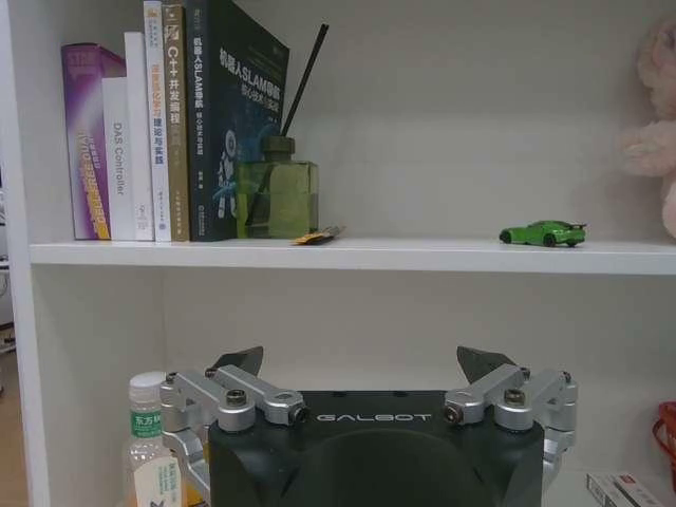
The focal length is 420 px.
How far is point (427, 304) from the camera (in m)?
0.602
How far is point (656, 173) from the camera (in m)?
0.464
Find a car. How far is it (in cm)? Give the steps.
Location: (543, 235)
Endpoints: (501, 231), (585, 234)
Size in pixels = √((585 - 501)² + (234 - 231)²) = 84 px
Actual size ≈ 7.7 cm
Distance = focal length × actual size / size in pixels = 420 × 7.7 / 84 = 38.5 cm
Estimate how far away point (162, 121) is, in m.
0.417
